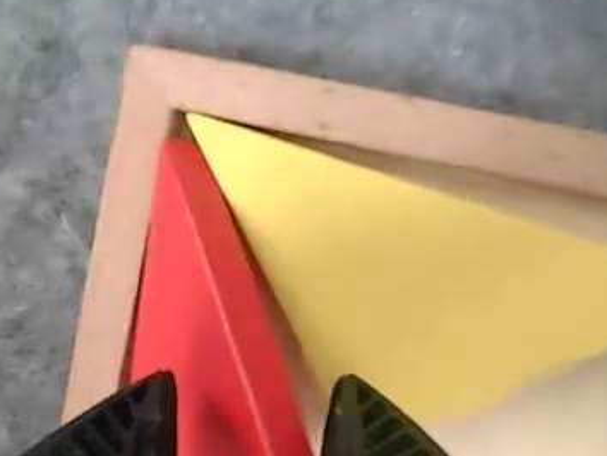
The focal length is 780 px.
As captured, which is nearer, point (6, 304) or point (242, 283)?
point (242, 283)

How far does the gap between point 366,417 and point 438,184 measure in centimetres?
4.5

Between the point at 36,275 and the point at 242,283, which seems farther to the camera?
the point at 36,275

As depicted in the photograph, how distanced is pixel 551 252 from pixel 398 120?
3.4 cm

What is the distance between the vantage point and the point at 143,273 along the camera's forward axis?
145mm

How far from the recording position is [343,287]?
141mm

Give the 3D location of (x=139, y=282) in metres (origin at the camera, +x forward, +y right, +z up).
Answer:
(0.146, -0.031, -0.010)

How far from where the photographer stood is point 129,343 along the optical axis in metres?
0.148

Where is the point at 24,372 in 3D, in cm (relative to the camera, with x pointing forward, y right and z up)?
(15.6, -5.8, -3.0)

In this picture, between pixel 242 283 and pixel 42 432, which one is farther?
pixel 42 432

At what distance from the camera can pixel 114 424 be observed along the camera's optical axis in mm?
105

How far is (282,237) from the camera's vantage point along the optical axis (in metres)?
0.140

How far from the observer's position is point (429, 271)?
0.140 meters

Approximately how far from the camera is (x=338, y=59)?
0.147 metres

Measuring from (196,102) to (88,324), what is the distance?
1.86 inches

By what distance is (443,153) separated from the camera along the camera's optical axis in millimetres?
138
